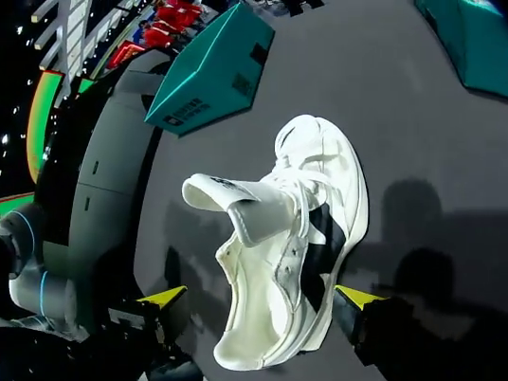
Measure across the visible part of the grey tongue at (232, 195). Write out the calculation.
Physical size ≈ 6.4 cm
Edges: (203, 174), (281, 231)
Size in pixels = √((281 - 203)² + (231 - 174)²) = 97 px
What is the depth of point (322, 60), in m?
0.268
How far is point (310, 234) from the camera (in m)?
0.167
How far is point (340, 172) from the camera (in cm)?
18.2
